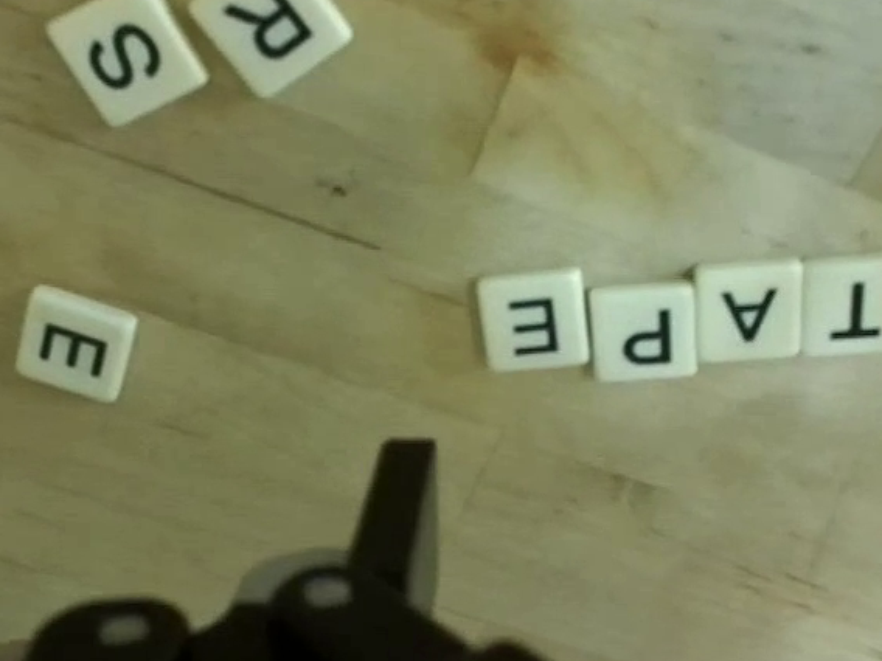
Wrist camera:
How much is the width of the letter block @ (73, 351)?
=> About 1.9 cm
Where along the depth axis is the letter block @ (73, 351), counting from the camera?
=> About 20.8 cm
